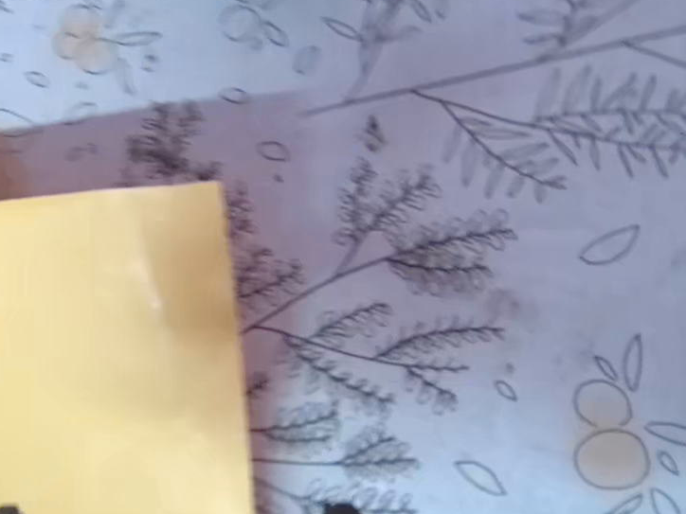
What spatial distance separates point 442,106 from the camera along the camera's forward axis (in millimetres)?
147

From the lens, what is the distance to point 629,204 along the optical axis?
5.81 inches

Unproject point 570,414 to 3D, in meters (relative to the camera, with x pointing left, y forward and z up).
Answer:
(-0.043, 0.150, -0.029)

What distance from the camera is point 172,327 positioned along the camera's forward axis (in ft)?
0.471

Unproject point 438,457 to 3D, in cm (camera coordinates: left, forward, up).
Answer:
(-1.8, 15.1, -3.9)

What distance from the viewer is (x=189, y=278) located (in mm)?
142

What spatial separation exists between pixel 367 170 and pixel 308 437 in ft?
0.189

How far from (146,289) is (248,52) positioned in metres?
0.057

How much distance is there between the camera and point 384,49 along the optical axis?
146 mm

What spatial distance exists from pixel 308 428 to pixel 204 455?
25 mm

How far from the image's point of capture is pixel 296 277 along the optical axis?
0.150m

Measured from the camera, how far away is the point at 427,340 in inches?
5.89

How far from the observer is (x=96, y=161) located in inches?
5.86

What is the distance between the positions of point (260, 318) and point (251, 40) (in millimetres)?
61

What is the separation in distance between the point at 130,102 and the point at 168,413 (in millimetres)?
70

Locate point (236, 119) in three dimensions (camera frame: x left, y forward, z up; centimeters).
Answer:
(2.6, 14.8, 3.0)

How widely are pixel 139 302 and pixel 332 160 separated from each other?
5.3 centimetres

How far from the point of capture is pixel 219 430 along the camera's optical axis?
0.148 m
